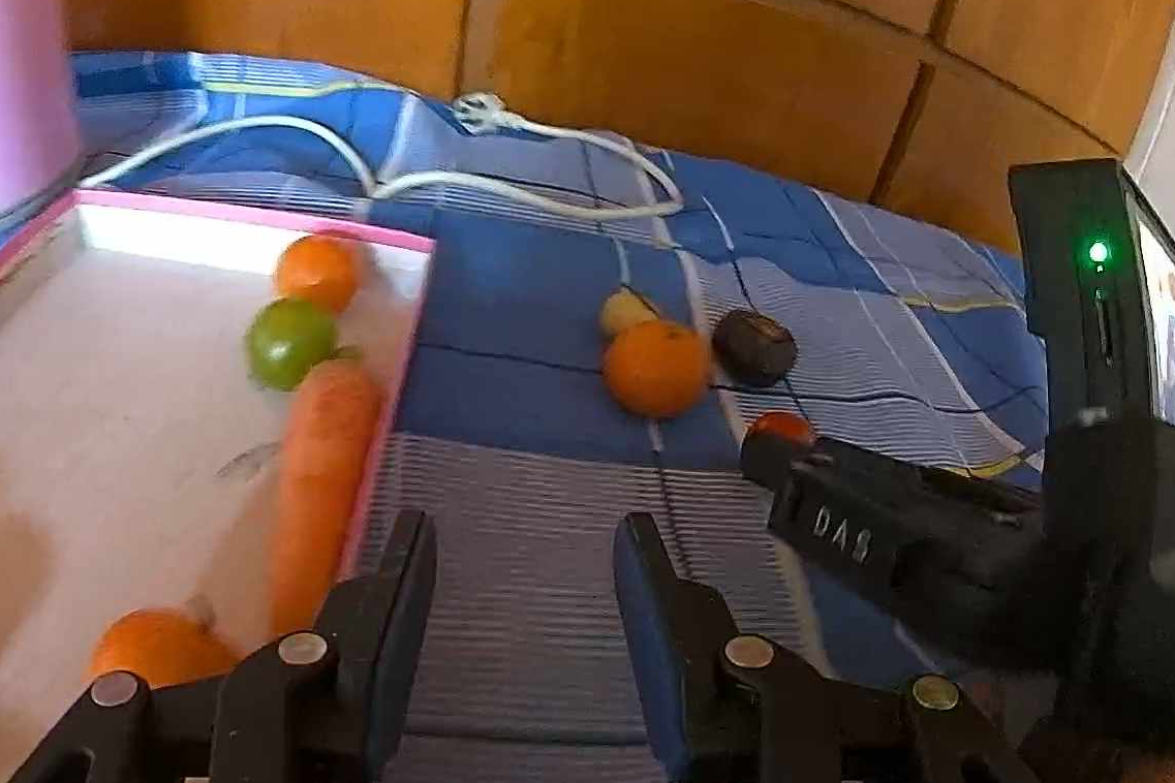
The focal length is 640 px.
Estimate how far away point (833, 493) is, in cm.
12.1
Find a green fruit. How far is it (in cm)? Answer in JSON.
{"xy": [295, 334], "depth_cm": 20.1}
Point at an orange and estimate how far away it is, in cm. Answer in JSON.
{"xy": [656, 366], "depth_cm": 23.6}
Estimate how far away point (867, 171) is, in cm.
50.5
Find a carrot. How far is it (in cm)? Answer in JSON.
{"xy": [329, 427], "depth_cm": 17.2}
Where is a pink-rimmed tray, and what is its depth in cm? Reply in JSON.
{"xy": [48, 464], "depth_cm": 16.6}
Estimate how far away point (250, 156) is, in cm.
34.5
